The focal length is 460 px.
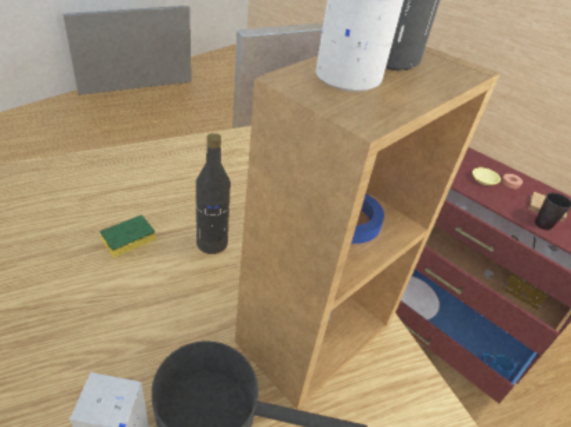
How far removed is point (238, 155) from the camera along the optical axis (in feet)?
4.539

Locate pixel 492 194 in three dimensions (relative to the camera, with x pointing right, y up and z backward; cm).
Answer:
(74.8, 7.4, -177.0)

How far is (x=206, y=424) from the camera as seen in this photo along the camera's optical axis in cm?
78.6

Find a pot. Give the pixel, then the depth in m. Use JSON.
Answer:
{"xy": [219, 404], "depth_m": 0.815}

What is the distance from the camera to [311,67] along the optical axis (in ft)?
1.915

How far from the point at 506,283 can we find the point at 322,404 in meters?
1.160

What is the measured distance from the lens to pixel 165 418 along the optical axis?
783 mm

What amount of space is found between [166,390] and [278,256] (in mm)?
352

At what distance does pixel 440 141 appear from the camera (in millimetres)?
702

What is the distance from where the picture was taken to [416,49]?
22.77 inches

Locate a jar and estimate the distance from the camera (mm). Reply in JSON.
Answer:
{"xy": [360, 24], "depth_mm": 485}

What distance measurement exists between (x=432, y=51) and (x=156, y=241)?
72.7cm

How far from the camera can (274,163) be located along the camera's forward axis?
0.585 m

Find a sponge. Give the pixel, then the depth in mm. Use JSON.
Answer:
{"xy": [127, 235], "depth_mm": 1045}

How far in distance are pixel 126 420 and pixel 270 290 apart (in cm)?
27.1

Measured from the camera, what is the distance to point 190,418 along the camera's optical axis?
31.09 inches

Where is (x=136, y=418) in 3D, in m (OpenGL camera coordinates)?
(-0.211, -0.288, -0.645)

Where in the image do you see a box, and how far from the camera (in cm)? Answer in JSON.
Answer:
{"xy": [112, 426], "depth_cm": 59.4}
